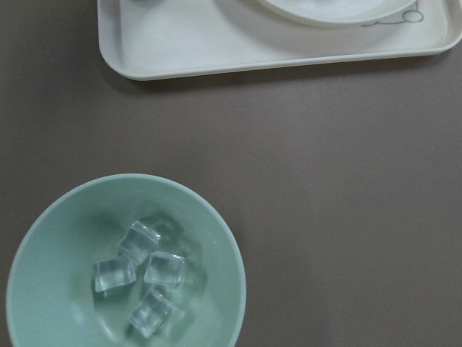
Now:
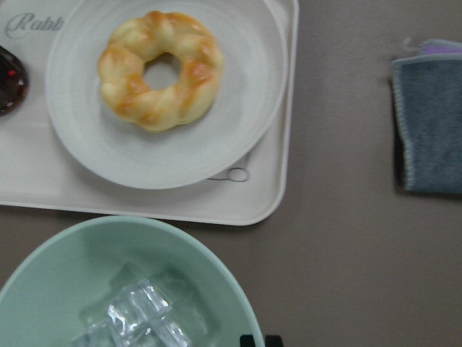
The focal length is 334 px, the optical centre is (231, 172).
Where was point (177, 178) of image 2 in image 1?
[368, 18]
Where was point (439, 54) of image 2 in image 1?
out of view
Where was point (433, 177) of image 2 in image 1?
out of view
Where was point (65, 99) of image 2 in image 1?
out of view
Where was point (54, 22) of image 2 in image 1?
out of view
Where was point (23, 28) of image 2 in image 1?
out of view
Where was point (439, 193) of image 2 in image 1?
out of view
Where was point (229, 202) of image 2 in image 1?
[412, 40]
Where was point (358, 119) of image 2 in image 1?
out of view
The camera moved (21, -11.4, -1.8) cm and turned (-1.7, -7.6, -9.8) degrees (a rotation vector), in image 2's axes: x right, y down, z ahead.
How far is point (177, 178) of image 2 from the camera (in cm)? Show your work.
Same point in image 1: (368, 18)
Lens distortion: small
Corrected for the turn = (368, 18) rotated by (1.7, 7.6, 9.8) degrees = (453, 26)
Parallax in x = 453 - 177 = 276 px
Pixels from centre = 453 - 231 = 222 px
Depth = (focal length * move right - pixels from centre * move ahead) / parallax = (334 * 21 - 222 * (-1.8)) / 276 = (7014 - (-399.6)) / 276 = 7413.6 / 276 = 26.9 cm
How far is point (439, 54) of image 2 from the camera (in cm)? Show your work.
Same point in image 1: out of view, so can't triangulate
Depth by eye: about 27.7 cm
